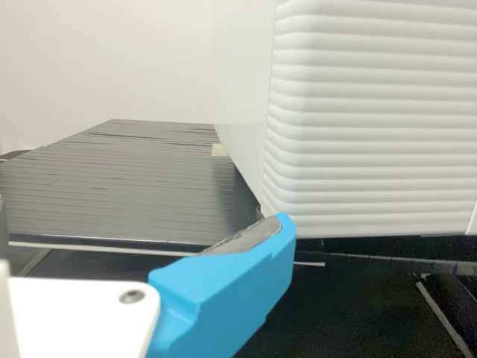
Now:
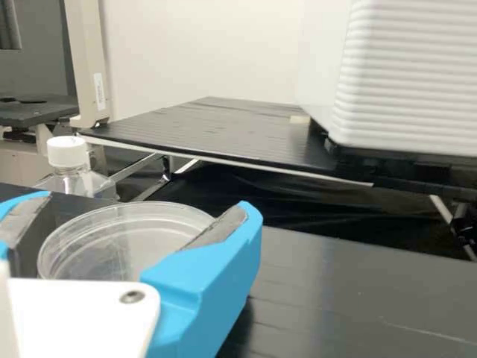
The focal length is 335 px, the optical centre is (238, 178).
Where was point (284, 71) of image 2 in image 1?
[201, 86]
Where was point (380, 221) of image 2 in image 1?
hidden
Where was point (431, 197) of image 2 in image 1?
hidden
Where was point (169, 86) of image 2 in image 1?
[64, 107]
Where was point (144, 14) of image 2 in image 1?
[23, 23]
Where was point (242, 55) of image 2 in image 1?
[150, 69]
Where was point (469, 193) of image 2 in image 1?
[446, 266]
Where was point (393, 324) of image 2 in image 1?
out of view
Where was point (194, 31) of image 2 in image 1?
[88, 42]
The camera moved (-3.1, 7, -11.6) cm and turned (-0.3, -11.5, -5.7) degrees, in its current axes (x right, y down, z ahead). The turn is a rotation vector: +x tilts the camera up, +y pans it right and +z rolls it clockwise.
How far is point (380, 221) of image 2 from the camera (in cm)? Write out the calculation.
In image 1: hidden, so can't triangulate
Depth ≈ 60.7 cm
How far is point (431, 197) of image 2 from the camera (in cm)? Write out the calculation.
In image 1: hidden, so can't triangulate
Depth ≈ 68.5 cm
